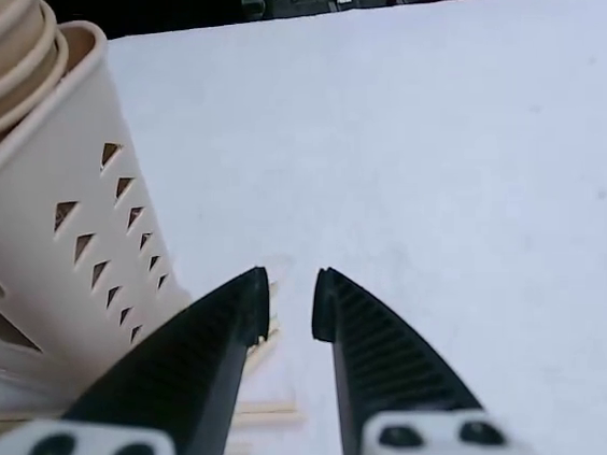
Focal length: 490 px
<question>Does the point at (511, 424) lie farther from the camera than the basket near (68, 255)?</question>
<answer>Yep</answer>
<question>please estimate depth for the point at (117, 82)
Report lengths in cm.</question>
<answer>36.6 cm</answer>
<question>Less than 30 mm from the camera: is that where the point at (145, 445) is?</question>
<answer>Nope</answer>
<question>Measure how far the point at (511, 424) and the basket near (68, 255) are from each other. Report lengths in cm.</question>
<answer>20.5 cm</answer>
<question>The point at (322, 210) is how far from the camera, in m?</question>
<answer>0.300 m</answer>
